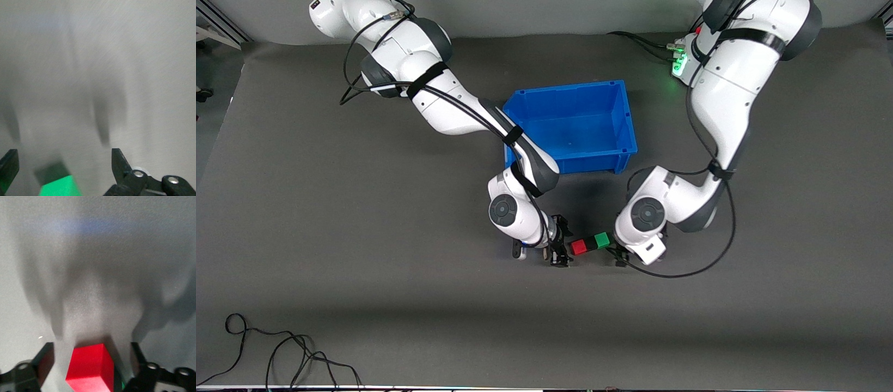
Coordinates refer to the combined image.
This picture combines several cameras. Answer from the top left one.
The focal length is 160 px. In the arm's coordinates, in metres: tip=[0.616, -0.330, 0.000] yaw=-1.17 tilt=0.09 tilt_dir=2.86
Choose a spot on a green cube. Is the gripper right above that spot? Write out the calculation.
Green cube: at (60, 187)
Spot straight below the gripper: (66, 154)
Error right in the image ≈ -0.006 m
Error up in the image ≈ -0.031 m
Image right, in the arm's axes = (cos(yaw), sin(yaw)) = (cos(-1.17), sin(-1.17)) = (0.390, -0.921)
Image up, in the arm's axes = (-sin(yaw), cos(yaw)) = (0.921, 0.390)
Move = error right · image right + error up · image up = -0.006 · (0.390, -0.921) + (-0.031) · (0.921, 0.390) = (-0.031, -0.007) m
Target = tip + move = (0.616, -0.330) + (-0.031, -0.007) = (0.585, -0.337) m
Distance to move = √((-0.031)² + (-0.007)²) = 0.032 m
Lined up (within 0.02 m)? 0.032 ≥ 0.02, so no
